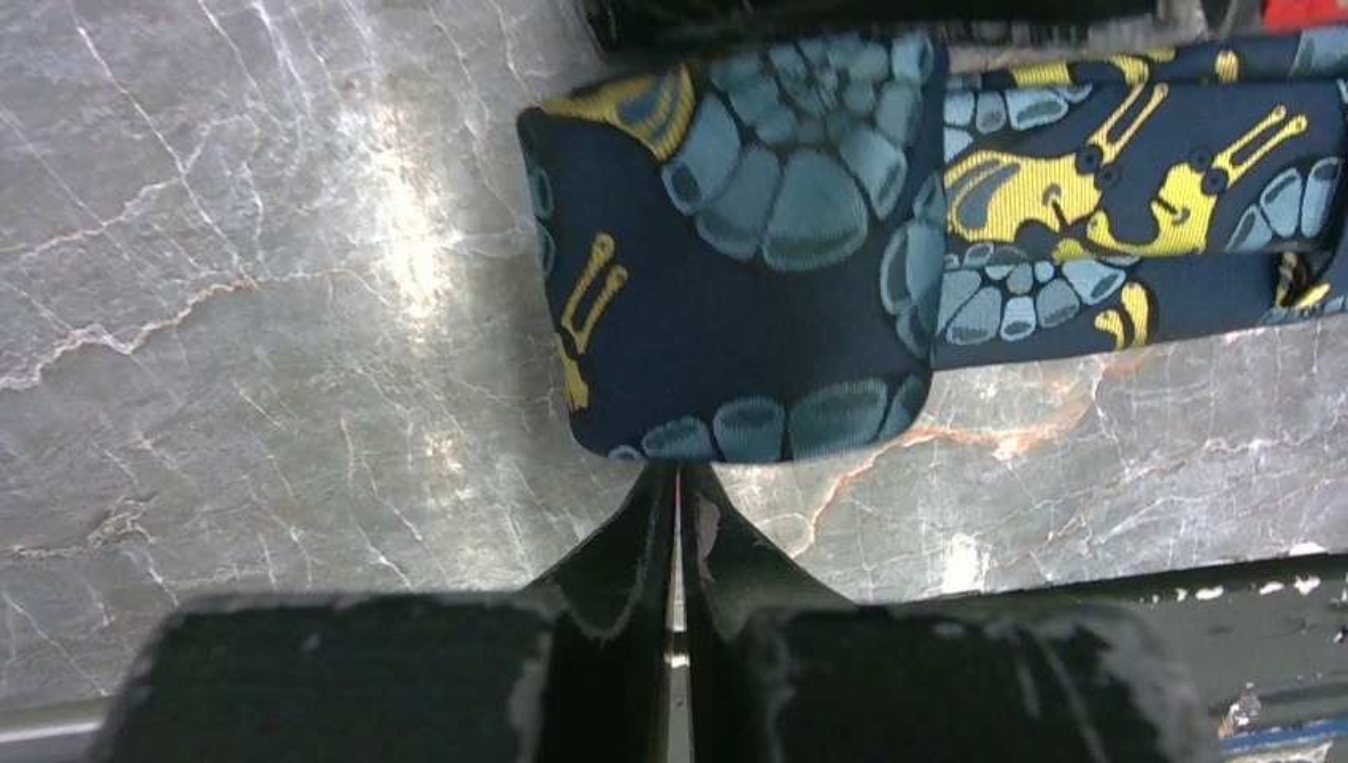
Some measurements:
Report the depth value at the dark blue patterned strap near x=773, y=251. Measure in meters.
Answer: 0.085 m
